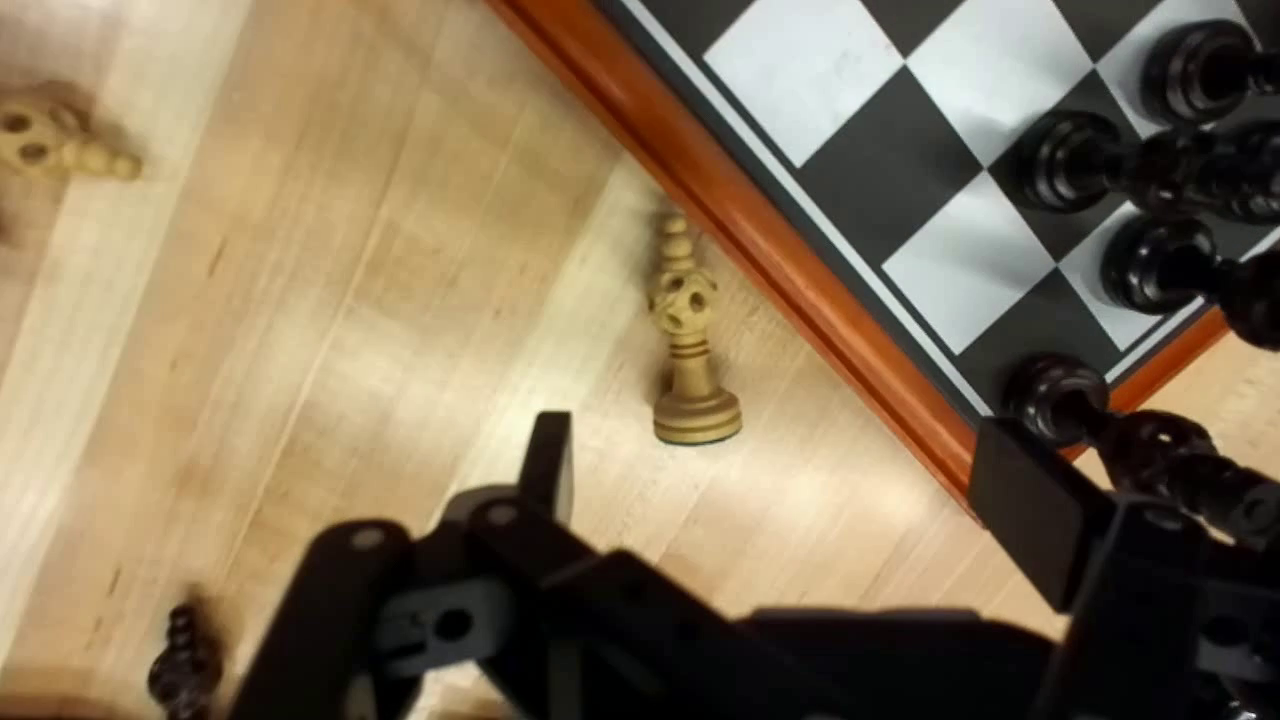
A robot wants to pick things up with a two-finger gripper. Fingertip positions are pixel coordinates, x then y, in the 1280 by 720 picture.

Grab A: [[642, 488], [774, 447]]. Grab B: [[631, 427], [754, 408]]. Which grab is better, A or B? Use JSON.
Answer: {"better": "B", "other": "misses"}

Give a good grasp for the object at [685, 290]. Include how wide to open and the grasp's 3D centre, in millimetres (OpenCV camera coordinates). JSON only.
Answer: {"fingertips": [[603, 325], [763, 426]], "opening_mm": 64, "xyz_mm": [15, 6, 235]}

